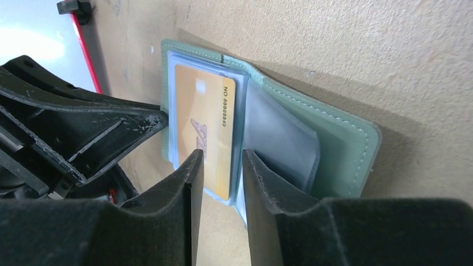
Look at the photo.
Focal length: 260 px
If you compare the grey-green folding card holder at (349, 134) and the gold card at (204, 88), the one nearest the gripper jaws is the gold card.
